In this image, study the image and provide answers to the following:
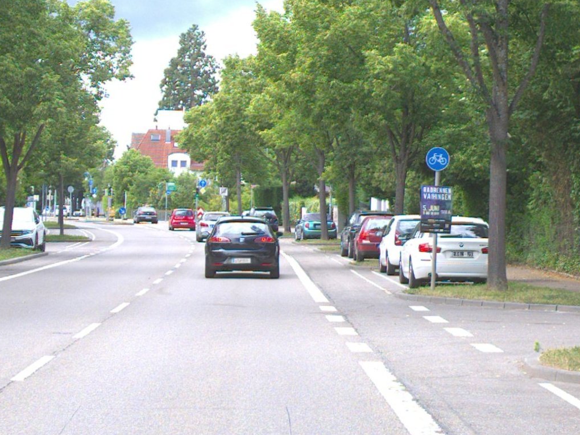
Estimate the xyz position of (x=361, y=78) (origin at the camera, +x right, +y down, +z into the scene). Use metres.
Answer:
(1.95, -3.77, 53.08)

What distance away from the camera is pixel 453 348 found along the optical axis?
22380 mm

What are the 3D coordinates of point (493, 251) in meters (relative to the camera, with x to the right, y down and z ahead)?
(3.98, 0.66, 38.17)

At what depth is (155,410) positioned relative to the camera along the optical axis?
1506 centimetres

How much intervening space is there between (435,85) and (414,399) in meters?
35.5

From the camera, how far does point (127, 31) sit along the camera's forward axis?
212ft

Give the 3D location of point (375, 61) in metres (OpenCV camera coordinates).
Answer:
(2.36, -4.26, 53.56)

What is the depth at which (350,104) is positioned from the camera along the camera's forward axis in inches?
2092

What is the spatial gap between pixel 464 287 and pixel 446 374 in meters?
17.8

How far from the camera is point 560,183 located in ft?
161

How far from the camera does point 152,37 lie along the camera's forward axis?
2544 inches

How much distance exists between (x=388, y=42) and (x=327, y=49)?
2.06 meters

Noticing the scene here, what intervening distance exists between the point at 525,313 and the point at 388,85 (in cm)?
2318

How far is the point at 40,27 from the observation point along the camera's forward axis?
156 ft

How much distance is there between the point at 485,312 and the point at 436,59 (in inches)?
848

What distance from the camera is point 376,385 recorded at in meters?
17.4

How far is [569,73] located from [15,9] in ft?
57.6

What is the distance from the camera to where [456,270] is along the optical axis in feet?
125
